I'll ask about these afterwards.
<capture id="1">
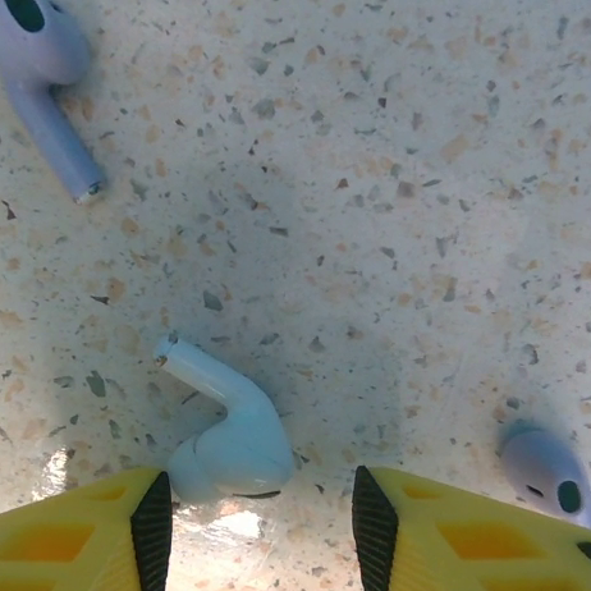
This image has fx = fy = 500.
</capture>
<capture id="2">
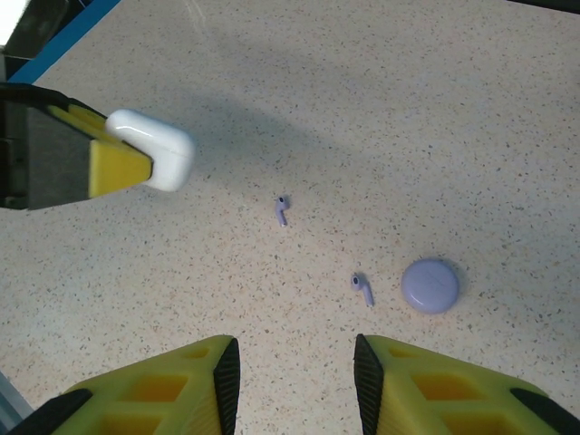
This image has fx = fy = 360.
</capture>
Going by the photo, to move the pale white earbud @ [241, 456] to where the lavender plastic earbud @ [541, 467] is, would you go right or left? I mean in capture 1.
right

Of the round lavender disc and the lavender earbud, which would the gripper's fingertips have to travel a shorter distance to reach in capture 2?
the round lavender disc

